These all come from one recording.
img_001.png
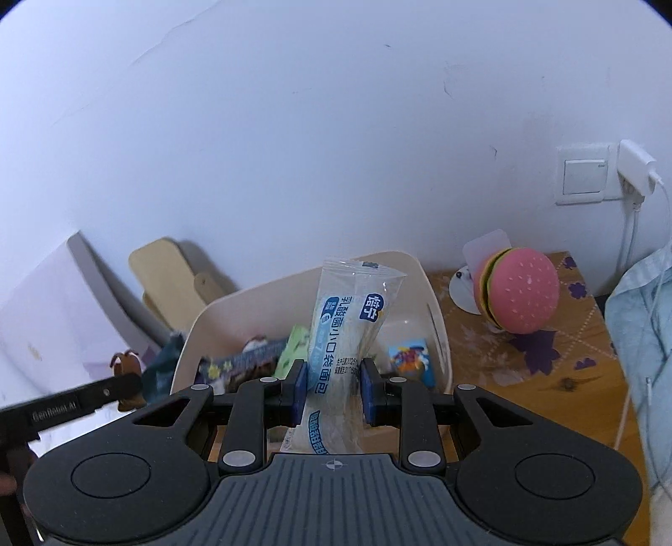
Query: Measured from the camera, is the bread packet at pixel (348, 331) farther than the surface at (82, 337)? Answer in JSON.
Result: {"estimate": false}
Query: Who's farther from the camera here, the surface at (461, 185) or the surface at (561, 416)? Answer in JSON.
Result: {"estimate": "surface at (461, 185)"}
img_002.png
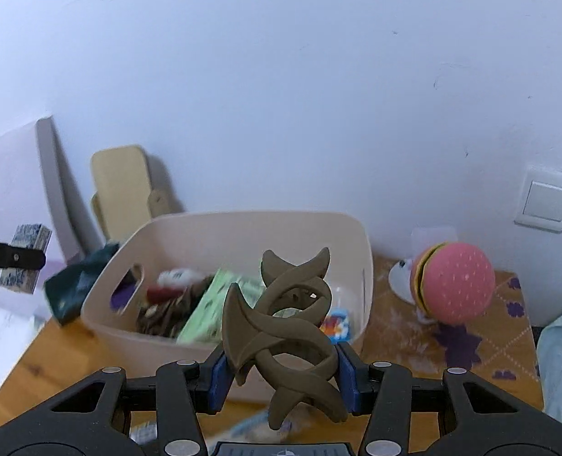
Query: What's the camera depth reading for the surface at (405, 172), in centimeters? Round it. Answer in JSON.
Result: {"estimate_cm": 41}
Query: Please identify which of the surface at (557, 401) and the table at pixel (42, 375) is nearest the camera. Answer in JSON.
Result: {"estimate": "surface at (557, 401)"}
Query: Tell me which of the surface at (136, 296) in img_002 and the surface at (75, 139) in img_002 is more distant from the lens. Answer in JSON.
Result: {"estimate": "surface at (75, 139) in img_002"}
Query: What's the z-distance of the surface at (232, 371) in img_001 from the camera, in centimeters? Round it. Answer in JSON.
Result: {"estimate_cm": 34}
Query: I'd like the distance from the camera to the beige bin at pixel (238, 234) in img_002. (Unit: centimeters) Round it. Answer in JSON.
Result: {"estimate_cm": 44}
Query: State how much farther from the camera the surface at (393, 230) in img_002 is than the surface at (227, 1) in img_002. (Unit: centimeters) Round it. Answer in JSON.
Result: {"estimate_cm": 11}
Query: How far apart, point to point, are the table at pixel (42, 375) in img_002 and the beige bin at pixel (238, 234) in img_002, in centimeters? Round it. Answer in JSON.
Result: {"estimate_cm": 36}
